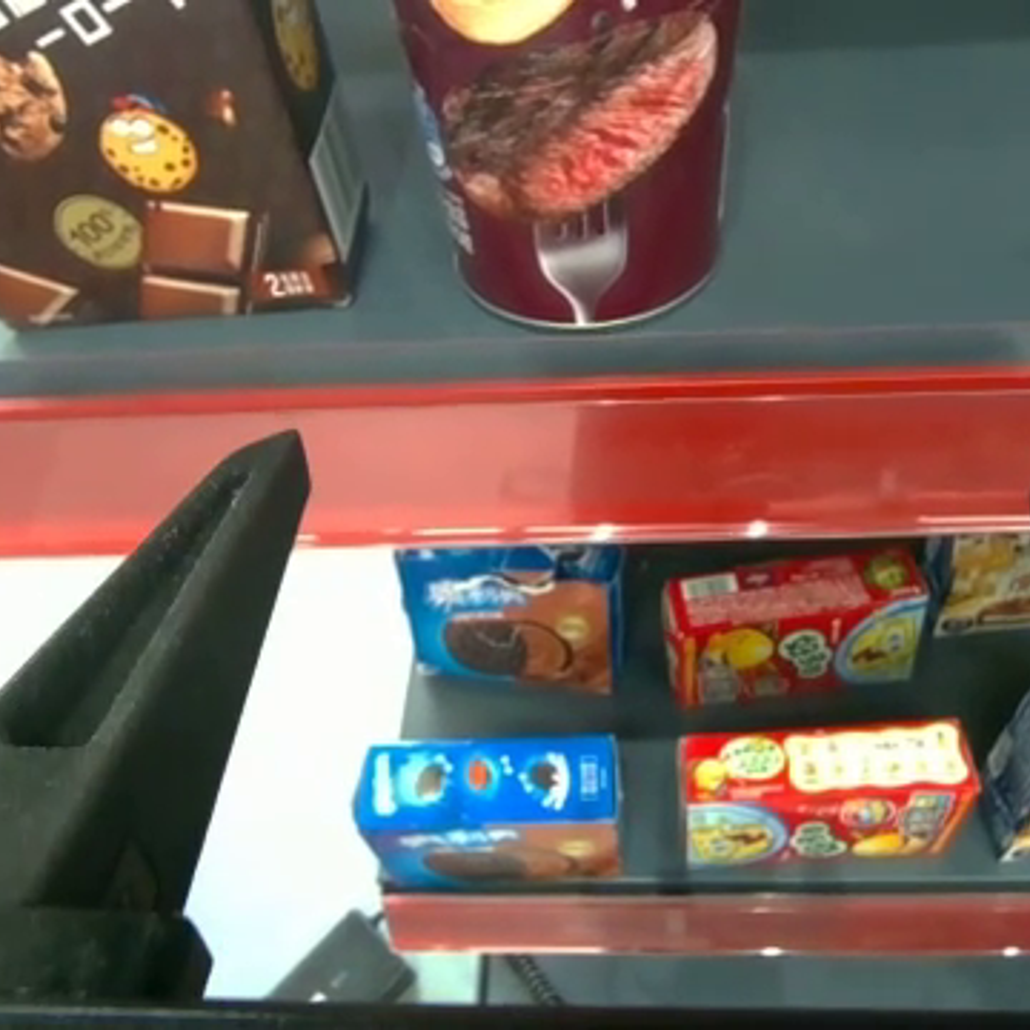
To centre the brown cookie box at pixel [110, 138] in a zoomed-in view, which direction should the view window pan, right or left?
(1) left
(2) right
1
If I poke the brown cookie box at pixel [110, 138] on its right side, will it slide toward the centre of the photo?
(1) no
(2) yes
1
